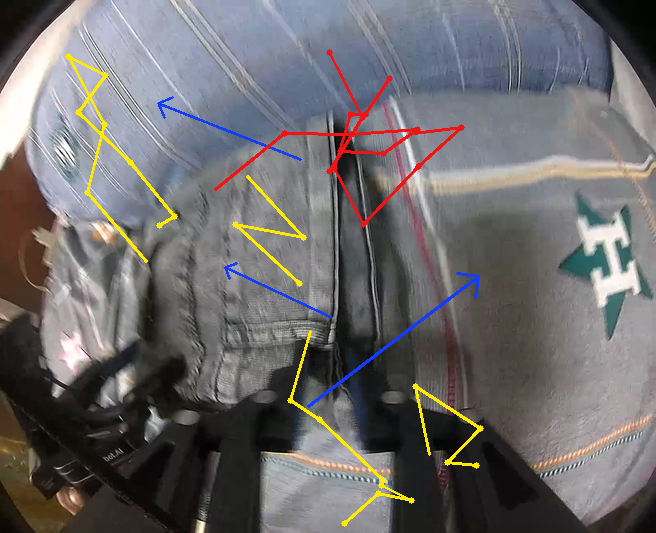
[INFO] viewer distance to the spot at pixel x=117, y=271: 39.0 centimeters
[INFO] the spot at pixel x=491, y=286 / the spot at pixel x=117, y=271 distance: 58.9 centimeters
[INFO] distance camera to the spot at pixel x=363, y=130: 21.4 centimeters
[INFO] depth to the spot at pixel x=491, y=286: 12.2 centimeters
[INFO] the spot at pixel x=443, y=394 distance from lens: 11.8 centimeters
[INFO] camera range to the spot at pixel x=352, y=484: 12.2 centimeters
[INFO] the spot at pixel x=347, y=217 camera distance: 16.4 centimeters
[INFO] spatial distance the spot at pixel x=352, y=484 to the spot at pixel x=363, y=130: 29.4 centimeters
